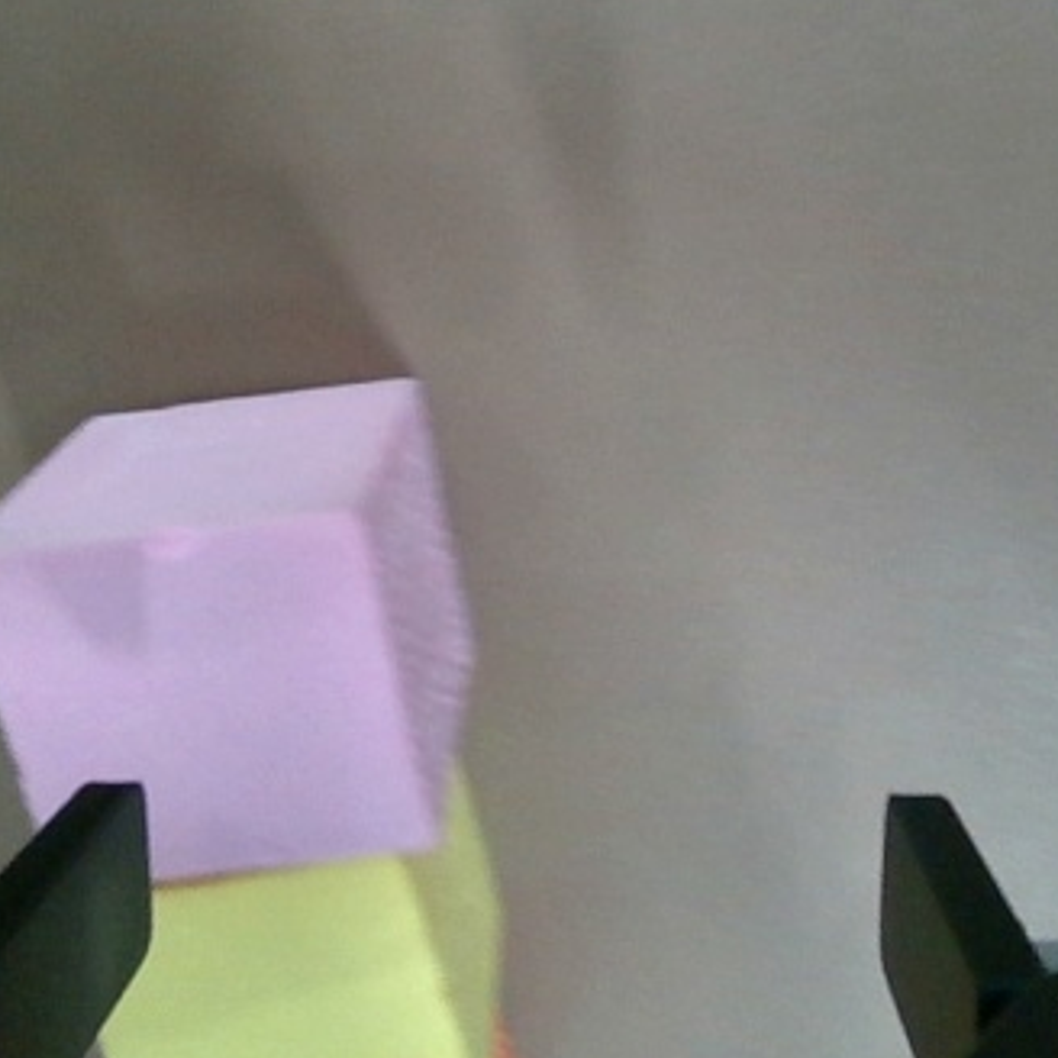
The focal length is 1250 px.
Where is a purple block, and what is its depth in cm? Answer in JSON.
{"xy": [211, 604], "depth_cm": 18.0}
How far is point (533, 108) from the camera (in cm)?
21.3
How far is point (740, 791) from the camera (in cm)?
25.5
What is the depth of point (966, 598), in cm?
23.8
